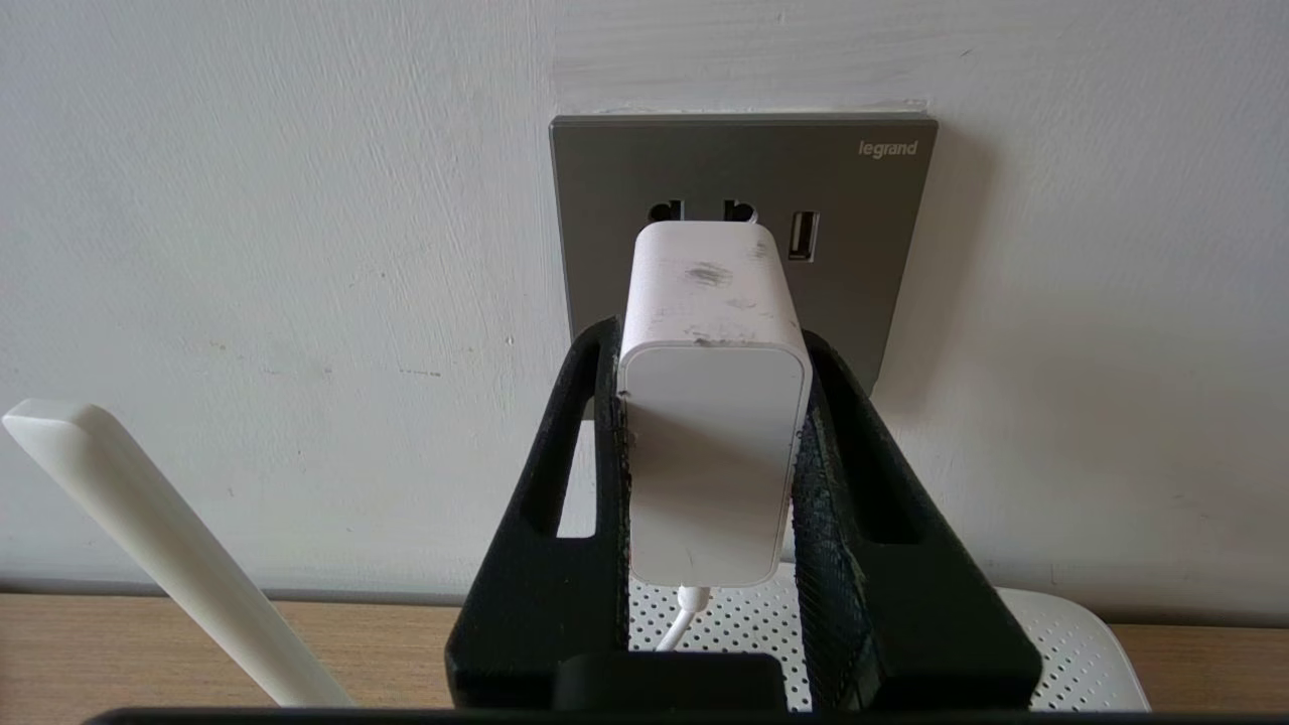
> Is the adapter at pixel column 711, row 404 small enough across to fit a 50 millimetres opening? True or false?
True
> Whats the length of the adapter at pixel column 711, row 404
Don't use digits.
Seventy-three millimetres
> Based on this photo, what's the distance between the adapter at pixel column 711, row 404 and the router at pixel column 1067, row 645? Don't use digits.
One hundred eighty-one millimetres
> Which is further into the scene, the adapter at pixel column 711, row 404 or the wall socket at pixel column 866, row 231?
The wall socket
